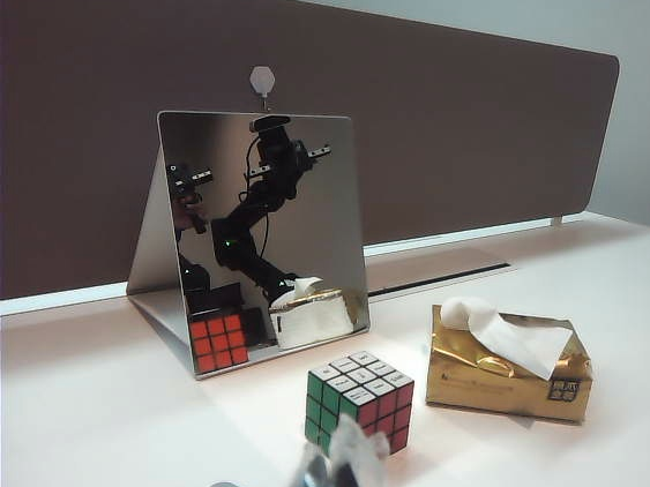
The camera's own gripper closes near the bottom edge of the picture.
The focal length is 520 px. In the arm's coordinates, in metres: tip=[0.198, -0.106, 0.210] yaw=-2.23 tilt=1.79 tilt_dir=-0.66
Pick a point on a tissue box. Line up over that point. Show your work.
Tissue box: at (508, 373)
Spot straight below the gripper: below the picture
Gap right in the picture ≈ 0.119 m
Gap up in the picture ≈ 0.312 m
Picture right, in the arm's axes = (cos(yaw), sin(yaw)) = (cos(-2.23), sin(-2.23)) = (-0.612, -0.790)
Picture up, in the arm's axes = (-sin(yaw), cos(yaw)) = (0.790, -0.612)
Move = gap right × picture right + gap up × picture up = 0.119 × (-0.612, -0.790) + 0.312 × (0.790, -0.612) = (0.174, -0.285) m
Goal = tip + move = (0.198, -0.106) + (0.174, -0.285) = (0.372, -0.391) m
Distance to move = √(0.174² + (-0.285)²) = 0.334 m
Lined up before moving (within 0.02 m)? 0.334 ≥ 0.02, so no
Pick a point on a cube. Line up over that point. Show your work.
Cube: at (360, 399)
Spot straight below the gripper: below the picture
Gap right in the picture ≈ -0.001 m
Gap up in the picture ≈ 0.233 m
Picture right, in the arm's axes = (cos(yaw), sin(yaw)) = (cos(-2.23), sin(-2.23)) = (-0.612, -0.790)
Picture up, in the arm's axes = (-sin(yaw), cos(yaw)) = (0.790, -0.612)
Move = gap right × picture right + gap up × picture up = -0.001 × (-0.612, -0.790) + 0.233 × (0.790, -0.612) = (0.185, -0.142) m
Goal = tip + move = (0.198, -0.106) + (0.185, -0.142) = (0.383, -0.248) m
Distance to move = √(0.185² + (-0.142)²) = 0.233 m
Lined up before moving (within 0.02 m)? 0.233 ≥ 0.02, so no
